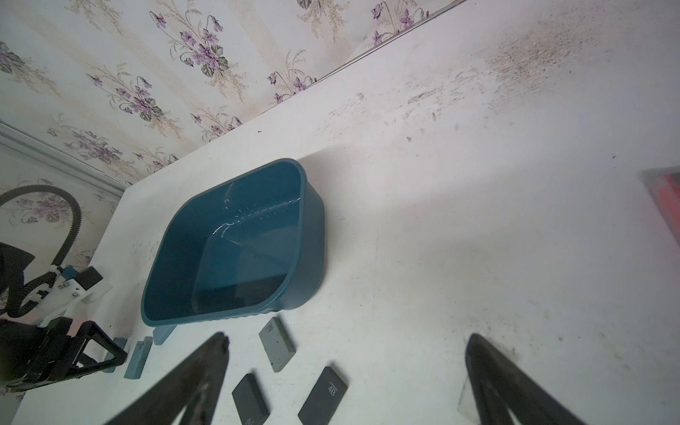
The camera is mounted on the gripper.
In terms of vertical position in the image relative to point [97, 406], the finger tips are further up.
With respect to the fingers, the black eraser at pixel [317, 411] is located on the left.
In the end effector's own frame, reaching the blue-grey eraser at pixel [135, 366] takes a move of 30 centimetres left, 25 centimetres down and 15 centimetres forward.
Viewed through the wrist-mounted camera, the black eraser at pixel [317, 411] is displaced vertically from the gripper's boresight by 15 centimetres down.
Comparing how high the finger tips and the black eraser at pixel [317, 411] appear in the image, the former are higher.
